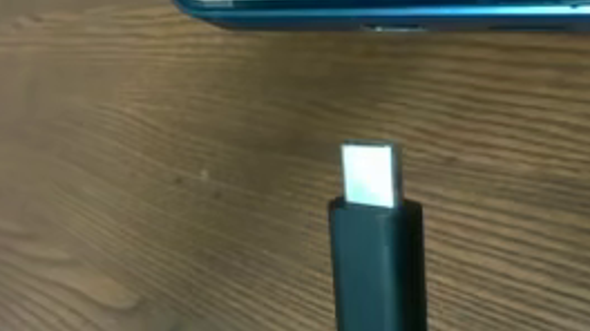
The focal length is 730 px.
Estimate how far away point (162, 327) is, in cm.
32.4
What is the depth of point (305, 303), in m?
0.268
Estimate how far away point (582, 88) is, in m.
0.222
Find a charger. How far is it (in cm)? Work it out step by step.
Position in the image: (378, 282)
Endpoints: (332, 266), (424, 263)
Span in pixels = √((424 - 332)² + (266 - 263)²) = 92 px
Actual span ≈ 1.1 cm
Depth = focal length · actual span / span in pixels = 730 · 1.1 / 92 = 8.7 cm
